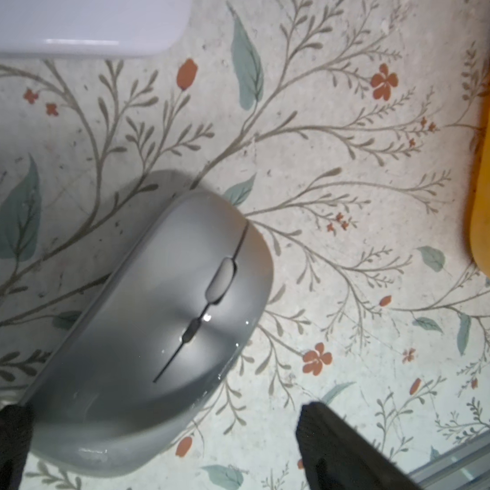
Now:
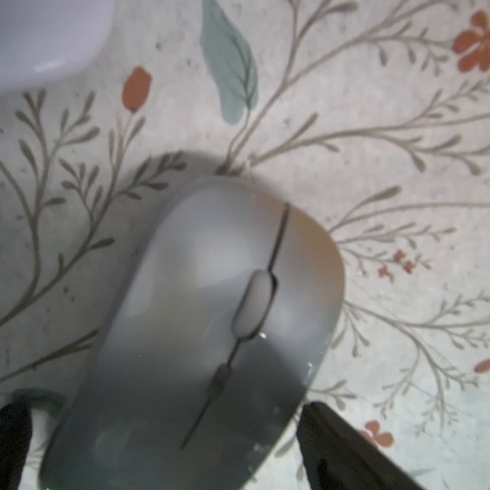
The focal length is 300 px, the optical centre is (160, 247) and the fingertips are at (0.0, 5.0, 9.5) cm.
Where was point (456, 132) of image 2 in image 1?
[371, 136]
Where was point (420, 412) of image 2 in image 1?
[348, 336]
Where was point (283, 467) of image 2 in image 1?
[260, 383]
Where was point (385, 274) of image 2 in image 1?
[331, 229]
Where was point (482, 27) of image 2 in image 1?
[385, 73]
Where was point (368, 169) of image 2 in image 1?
[323, 154]
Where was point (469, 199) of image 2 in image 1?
[377, 181]
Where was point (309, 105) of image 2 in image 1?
[292, 105]
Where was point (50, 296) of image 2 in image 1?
[104, 228]
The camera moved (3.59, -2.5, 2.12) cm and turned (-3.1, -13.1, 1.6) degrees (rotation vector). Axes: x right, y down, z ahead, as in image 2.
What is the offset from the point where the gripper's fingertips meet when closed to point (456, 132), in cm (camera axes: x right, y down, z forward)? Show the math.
In image 1: (371, 136)
Lens distortion: small, but non-square pixels can throw off triangulation
Depth ≈ 8.3 cm
Right of the camera ≈ 8.3 cm
Down from the camera ≈ -3.0 cm
From the fingertips = (right, down, depth) - fingertips = (8.3, -3.0, 8.3) - (0.0, 5.0, 9.5) = (8.3, -8.0, -1.2) cm
Is that point where the fingertips would close? no
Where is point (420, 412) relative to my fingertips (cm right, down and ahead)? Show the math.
In image 1: (348, 336)
Lens distortion: small
Without the rotation = (348, 336) rotated by (3.1, 13.1, -1.6) degrees = (460, 327)
Disparity in y = 327 - 412 = -85 px
Pixels from centre = 327 - 247 = 80 px
Depth = (focal length · move down - pixels from centre · move ahead) / disparity = (300 · (-2.5) - 80 · 2.12) / (-85) = (-750 - 169.6) / (-85) = -919.6 / (-85) = 10.8 cm
Right of the camera ≈ 9.4 cm
Down from the camera ≈ 5.6 cm
From the fingertips = (right, down, depth) - fingertips = (9.4, 5.6, 10.8) - (0.0, 5.0, 9.5) = (9.4, 0.6, 1.3) cm
Is that point where the fingertips would close? no
